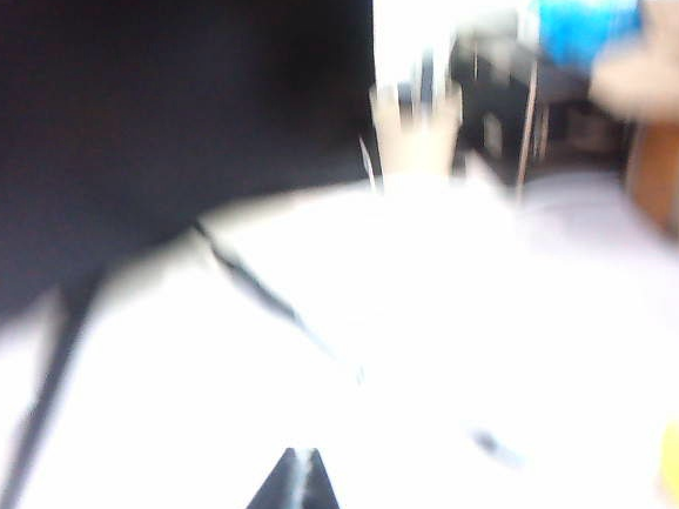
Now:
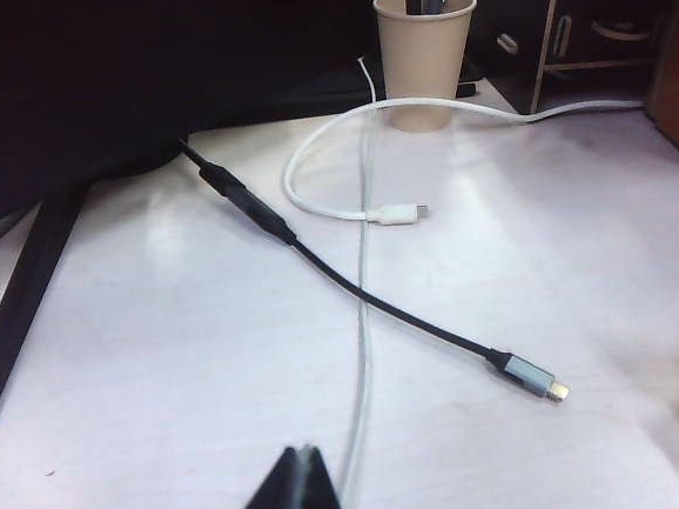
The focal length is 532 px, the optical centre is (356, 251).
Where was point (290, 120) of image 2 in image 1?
[296, 192]
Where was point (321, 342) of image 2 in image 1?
[316, 405]
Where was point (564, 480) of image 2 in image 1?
out of view
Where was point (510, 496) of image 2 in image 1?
out of view
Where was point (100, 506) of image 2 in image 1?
out of view
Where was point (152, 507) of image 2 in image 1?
out of view
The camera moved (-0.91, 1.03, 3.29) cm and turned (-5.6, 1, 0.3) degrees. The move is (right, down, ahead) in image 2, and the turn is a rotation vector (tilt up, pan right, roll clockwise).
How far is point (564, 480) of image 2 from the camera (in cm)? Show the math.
In image 1: out of view, so can't triangulate
Depth by eye ≈ 20.9 cm
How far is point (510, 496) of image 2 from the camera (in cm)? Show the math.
In image 1: out of view, so can't triangulate
Depth by eye ≈ 20.5 cm
